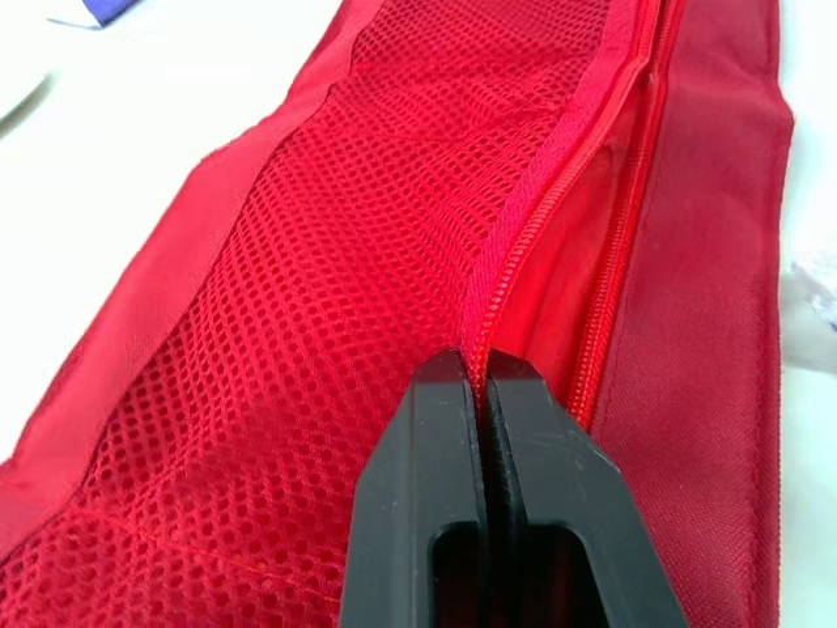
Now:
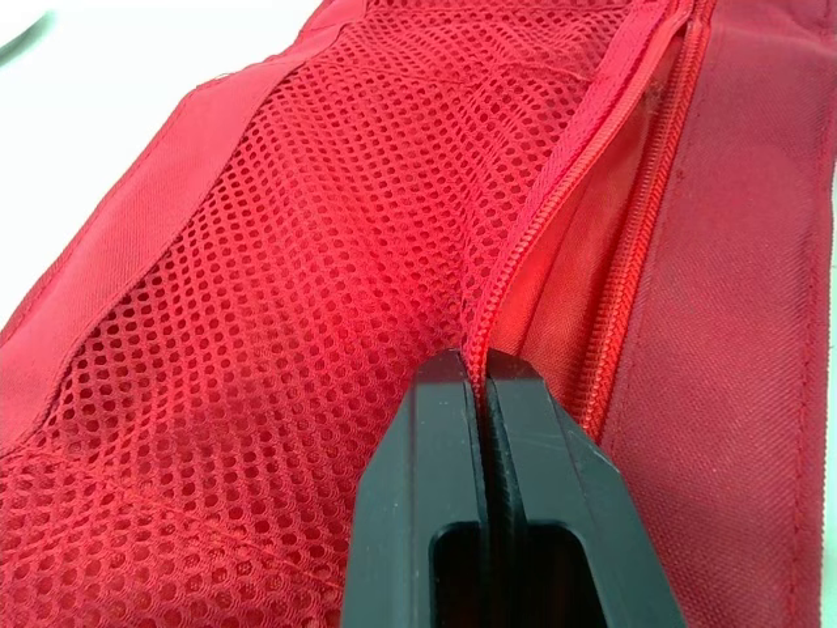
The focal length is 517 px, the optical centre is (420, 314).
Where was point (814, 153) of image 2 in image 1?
[762, 200]
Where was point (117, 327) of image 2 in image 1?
[144, 390]
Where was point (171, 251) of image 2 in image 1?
[189, 314]
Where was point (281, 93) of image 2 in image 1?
[279, 158]
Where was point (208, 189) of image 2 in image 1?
[218, 252]
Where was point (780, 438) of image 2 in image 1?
[748, 463]
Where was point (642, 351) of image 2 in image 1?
[626, 392]
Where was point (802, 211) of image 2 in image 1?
[755, 254]
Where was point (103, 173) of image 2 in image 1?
[114, 241]
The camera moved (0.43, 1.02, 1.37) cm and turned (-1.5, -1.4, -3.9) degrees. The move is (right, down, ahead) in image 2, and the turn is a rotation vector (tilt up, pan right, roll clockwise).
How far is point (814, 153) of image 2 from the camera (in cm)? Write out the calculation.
In image 1: (762, 200)
Lens distortion: small
Corrected for the turn = (762, 200) rotated by (1.5, 1.4, 3.9) degrees = (790, 208)
Shift in y = 208 − 153 = 55 px
Pixels from centre = 208 − 314 = -106 px
Depth = (focal length × move down − pixels from centre × move ahead) ÷ shift = (517 × 1.02 − (-106) × 1.37) ÷ 55 = (527.34 − (-145.22)) ÷ 55 = 672.56 ÷ 55 = 12.2 cm
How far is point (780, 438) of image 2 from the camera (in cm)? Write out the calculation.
In image 1: (748, 463)
Lens distortion: small
Corrected for the turn = (748, 463) rotated by (1.5, 1.4, 3.9) degrees = (753, 473)
Shift in y = 473 − 438 = 35 px
Pixels from centre = 473 − 314 = 159 px
Depth = (focal length × move down − pixels from centre × move ahead) ÷ shift = (517 × 1.02 − 159 × 1.37) ÷ 35 = (527.34 − 217.83) ÷ 35 = 309.51 ÷ 35 = 8.8 cm
